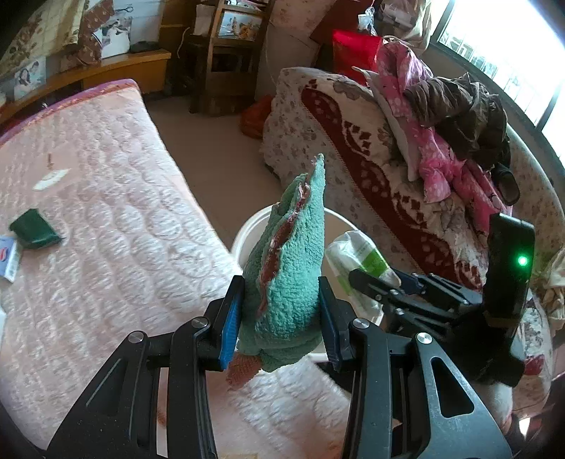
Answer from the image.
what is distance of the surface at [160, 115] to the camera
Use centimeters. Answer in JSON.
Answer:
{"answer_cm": 107.1}
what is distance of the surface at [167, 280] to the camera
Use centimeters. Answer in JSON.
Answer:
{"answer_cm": 16.5}
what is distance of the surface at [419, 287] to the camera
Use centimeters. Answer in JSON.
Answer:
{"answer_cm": 16.9}
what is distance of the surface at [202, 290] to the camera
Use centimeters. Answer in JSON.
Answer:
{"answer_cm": 17.0}
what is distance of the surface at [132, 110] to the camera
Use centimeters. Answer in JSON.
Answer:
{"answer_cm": 30.2}
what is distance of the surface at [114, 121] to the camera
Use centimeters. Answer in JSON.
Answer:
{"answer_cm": 27.0}
